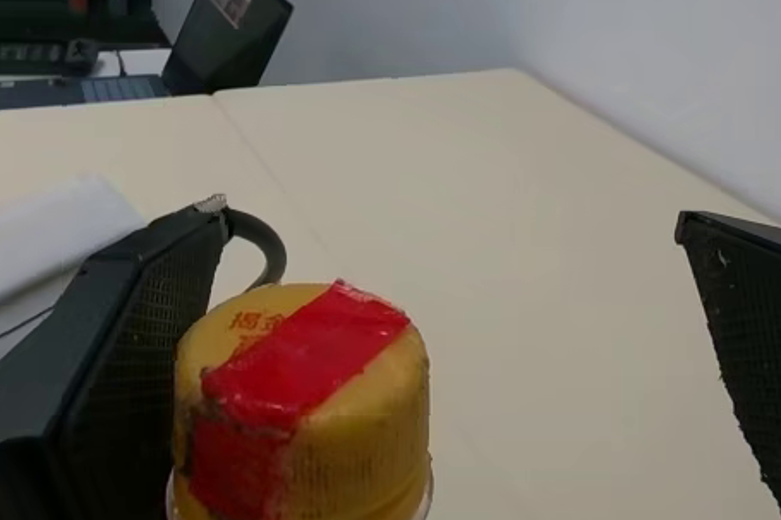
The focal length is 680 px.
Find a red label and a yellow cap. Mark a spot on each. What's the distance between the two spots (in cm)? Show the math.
Red label: pixel (260, 395), depth: about 6.5 cm
Yellow cap: pixel (354, 459), depth: about 6.5 cm
Difference in the image plane: about 1.1 cm
Depth difference = 6.5 - 6.5 = 0.0 cm
Distance = sqrt(difference in the image plane^2 + depth difference^2) = sqrt(1.1^2 + 0.0^2) = 1.1 cm
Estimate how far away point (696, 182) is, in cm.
66.0
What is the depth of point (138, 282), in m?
0.07
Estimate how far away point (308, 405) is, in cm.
6.4
